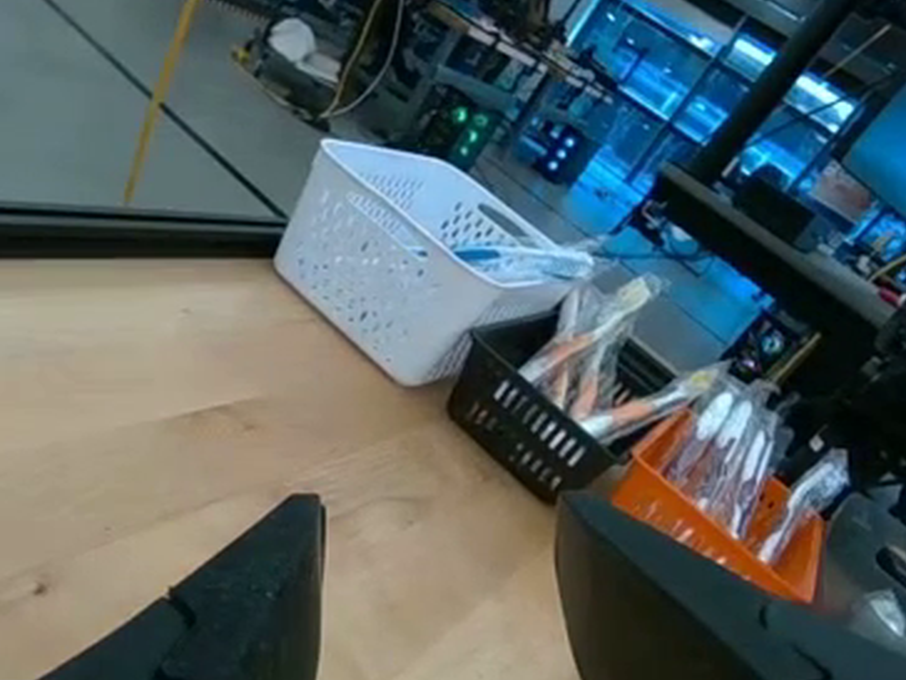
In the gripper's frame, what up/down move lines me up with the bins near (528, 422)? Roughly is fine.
0.12m down
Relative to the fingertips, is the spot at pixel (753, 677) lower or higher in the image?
Lower
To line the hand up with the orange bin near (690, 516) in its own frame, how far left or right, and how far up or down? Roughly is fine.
0.16m to the right; 0.15m down
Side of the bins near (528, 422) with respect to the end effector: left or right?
Right
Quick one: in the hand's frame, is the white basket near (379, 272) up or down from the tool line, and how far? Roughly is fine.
0.05m down
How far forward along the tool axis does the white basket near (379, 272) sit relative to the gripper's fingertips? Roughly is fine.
0.36m
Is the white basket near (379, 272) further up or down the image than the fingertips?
Up
